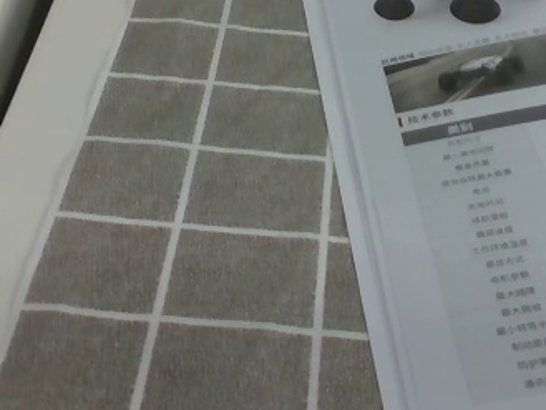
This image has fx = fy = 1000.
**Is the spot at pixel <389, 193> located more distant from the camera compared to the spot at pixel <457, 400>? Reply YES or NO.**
YES

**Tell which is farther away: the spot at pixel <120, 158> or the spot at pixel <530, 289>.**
spot at pixel <120, 158>

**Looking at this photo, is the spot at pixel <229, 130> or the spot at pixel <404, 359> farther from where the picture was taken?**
spot at pixel <229, 130>

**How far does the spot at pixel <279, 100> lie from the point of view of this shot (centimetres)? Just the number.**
38.9

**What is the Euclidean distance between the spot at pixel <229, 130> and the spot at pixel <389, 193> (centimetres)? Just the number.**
6.7

